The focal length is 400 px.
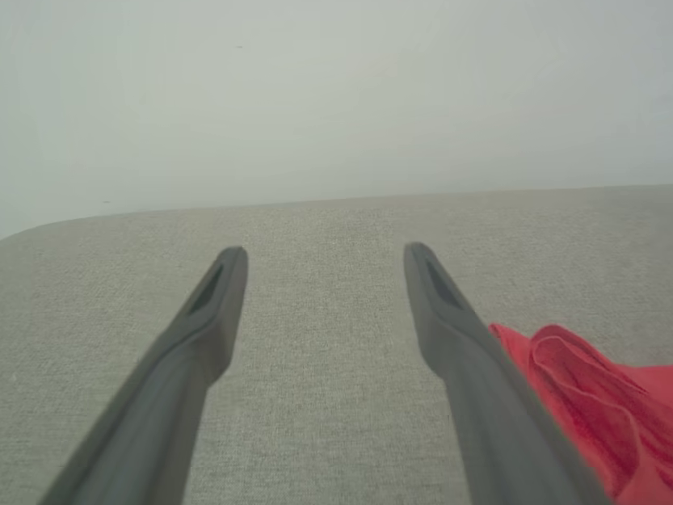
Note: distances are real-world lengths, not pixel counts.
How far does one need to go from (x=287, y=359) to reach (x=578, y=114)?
60.6cm

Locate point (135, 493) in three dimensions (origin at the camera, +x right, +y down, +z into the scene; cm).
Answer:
(-2.8, 3.4, 5.7)

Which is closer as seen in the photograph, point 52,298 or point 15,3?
point 52,298

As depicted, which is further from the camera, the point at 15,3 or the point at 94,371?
the point at 15,3

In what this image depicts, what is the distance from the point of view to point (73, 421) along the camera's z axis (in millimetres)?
233

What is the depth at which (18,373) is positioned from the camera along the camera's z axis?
26.6 cm

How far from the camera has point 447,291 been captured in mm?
87

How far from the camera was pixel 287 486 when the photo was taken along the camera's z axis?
197 mm

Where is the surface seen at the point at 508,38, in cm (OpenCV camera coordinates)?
(24.7, -30.7, 53.5)

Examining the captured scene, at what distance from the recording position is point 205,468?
20.7 cm

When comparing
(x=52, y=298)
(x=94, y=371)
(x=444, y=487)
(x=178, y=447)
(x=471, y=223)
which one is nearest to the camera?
(x=178, y=447)

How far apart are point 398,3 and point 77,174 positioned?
0.584m

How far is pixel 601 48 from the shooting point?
54.2cm

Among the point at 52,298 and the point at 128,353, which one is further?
the point at 52,298

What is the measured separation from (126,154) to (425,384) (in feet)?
2.012

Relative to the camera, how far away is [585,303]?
28.3 cm

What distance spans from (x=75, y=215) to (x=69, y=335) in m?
0.511

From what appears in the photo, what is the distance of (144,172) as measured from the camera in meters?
0.656

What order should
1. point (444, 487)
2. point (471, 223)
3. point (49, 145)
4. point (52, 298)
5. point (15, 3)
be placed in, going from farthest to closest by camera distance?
point (49, 145)
point (15, 3)
point (471, 223)
point (52, 298)
point (444, 487)

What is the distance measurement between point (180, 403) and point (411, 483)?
16.5 cm

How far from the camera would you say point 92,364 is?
26.8cm

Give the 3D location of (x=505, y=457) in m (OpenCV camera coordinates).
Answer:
(0.025, 0.030, 0.059)

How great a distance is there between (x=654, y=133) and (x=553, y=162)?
0.169 metres
